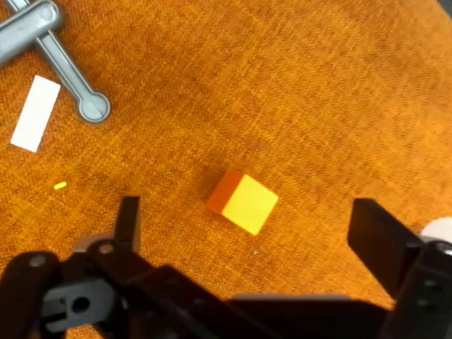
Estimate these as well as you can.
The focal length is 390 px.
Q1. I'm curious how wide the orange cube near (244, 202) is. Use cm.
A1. I'd estimate 3.4 cm.

